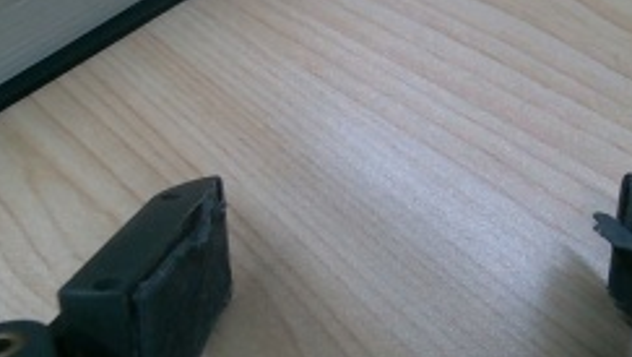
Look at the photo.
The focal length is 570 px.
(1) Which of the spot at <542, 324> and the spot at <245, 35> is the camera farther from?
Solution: the spot at <245, 35>
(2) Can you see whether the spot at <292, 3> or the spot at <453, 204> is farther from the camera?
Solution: the spot at <292, 3>
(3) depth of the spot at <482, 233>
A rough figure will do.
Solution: 107 mm
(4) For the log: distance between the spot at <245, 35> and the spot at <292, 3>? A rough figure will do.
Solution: 15 mm
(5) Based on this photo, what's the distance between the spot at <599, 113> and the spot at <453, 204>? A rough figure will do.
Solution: 41 mm
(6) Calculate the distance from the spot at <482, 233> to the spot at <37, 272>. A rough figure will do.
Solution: 84 mm
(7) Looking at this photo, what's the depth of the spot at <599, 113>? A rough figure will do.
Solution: 119 mm
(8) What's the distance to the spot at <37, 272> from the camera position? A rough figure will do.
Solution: 111 mm
